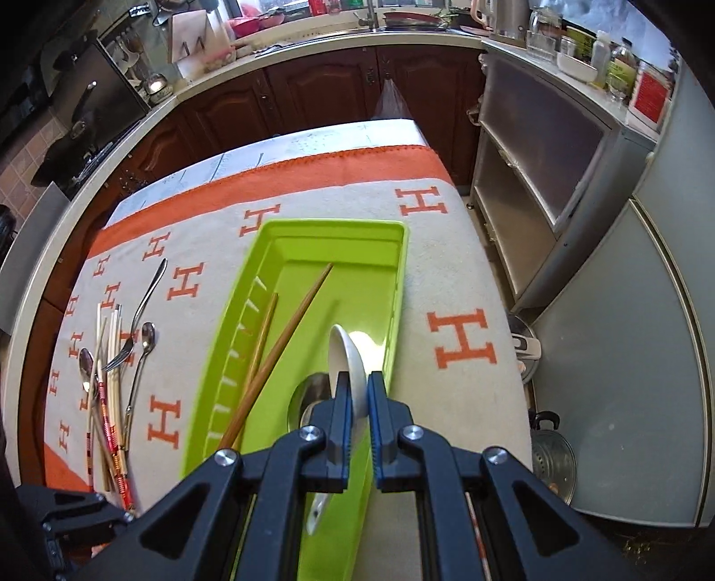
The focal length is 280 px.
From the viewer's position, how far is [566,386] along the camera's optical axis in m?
0.525

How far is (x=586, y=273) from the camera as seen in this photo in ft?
1.491

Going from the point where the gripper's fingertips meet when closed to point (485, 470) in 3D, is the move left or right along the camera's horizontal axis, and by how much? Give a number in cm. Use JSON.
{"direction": "right", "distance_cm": 3.5}

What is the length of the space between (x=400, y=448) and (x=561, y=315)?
2.304ft

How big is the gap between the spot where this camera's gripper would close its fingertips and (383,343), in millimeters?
71

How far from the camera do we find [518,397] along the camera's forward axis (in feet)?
0.548

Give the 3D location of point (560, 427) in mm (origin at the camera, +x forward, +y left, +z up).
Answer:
(521, -533, -316)

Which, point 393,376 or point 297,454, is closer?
point 297,454

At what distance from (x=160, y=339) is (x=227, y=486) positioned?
0.242 meters

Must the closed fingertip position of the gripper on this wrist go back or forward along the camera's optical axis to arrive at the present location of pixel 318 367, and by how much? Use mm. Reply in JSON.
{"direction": "forward", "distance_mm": 66}

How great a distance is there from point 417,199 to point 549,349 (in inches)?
24.76

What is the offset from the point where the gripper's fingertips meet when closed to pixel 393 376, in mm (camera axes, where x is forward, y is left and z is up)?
(56, -24, -11)

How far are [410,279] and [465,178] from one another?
1.073 meters

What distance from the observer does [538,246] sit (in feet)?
1.985

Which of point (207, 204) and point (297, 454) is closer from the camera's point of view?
point (297, 454)

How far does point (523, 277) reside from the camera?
0.722 meters

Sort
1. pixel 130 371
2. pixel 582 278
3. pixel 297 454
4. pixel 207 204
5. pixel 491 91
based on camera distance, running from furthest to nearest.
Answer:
pixel 491 91 → pixel 582 278 → pixel 207 204 → pixel 130 371 → pixel 297 454

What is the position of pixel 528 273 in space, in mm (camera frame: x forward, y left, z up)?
(687, -500, 101)

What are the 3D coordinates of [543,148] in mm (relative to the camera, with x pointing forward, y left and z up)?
(487, -472, 405)

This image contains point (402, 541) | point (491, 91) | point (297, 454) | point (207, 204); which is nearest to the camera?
point (297, 454)

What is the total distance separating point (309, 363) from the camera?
0.647 feet

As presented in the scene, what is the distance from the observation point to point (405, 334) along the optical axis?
19.9 centimetres

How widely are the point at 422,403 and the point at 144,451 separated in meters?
0.257

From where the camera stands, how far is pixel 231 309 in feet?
0.583

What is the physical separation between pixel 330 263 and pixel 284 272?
0.140ft

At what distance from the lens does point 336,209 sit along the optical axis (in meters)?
0.270
